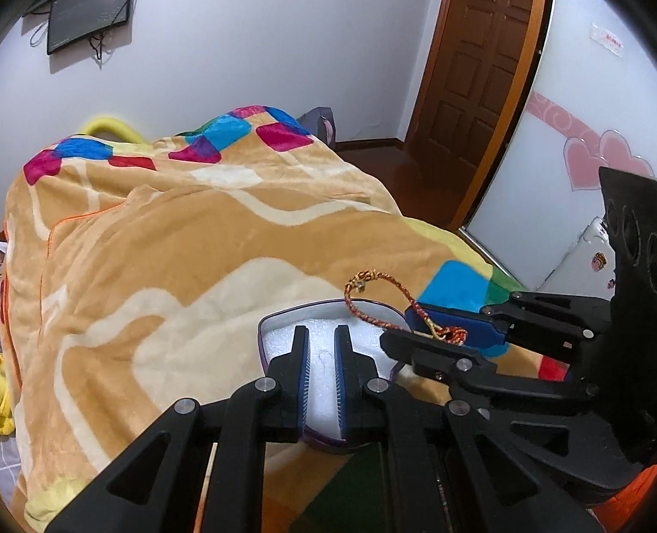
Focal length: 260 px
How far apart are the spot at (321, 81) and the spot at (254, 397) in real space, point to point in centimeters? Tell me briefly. Around 164.9cm.
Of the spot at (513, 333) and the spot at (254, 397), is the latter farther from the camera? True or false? False.
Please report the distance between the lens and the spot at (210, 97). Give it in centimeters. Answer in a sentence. I'd say 100.8cm.
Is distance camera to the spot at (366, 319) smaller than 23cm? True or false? True.
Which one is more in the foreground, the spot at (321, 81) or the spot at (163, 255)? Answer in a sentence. The spot at (163, 255) sits closer.
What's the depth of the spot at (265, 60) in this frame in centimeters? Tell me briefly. Looks like 101.0cm.
